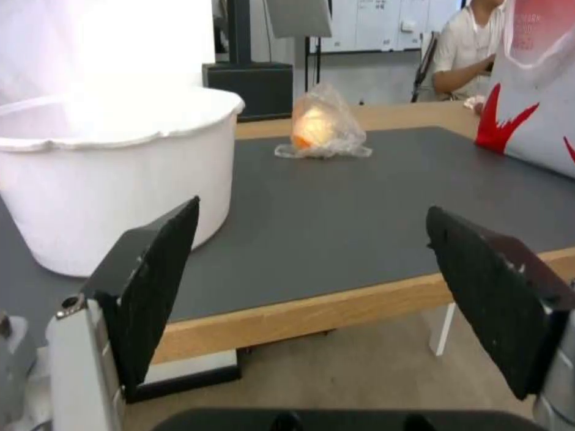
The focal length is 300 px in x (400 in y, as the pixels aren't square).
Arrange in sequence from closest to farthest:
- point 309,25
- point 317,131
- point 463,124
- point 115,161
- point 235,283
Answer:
point 115,161, point 235,283, point 317,131, point 463,124, point 309,25

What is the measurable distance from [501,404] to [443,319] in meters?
0.281

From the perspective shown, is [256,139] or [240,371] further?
[240,371]

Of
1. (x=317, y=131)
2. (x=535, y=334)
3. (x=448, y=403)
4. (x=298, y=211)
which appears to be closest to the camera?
(x=535, y=334)

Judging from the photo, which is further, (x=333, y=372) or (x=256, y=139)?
(x=333, y=372)

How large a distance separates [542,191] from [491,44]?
2103 millimetres

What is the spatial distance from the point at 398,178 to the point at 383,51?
2892mm

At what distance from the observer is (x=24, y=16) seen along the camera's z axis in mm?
685

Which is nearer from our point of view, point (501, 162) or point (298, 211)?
point (298, 211)

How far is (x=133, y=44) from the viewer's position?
744mm

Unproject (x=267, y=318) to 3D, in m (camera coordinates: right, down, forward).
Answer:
(-0.016, 0.064, 0.246)

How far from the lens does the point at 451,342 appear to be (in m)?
1.257

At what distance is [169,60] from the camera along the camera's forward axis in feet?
2.533

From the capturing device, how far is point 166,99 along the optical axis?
39.5 centimetres

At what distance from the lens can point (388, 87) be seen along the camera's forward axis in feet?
10.817

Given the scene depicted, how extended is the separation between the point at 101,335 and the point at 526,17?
1.781ft

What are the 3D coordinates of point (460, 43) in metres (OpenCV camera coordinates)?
(1.152, -0.860, 1.954)

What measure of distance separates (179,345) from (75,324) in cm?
17.7

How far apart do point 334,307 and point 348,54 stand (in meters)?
2.980

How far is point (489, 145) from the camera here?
0.527 metres

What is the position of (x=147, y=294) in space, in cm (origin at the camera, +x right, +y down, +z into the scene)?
(-4.3, 1.8, 9.1)

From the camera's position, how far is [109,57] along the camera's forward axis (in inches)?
29.23

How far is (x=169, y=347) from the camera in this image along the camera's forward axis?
0.233 meters
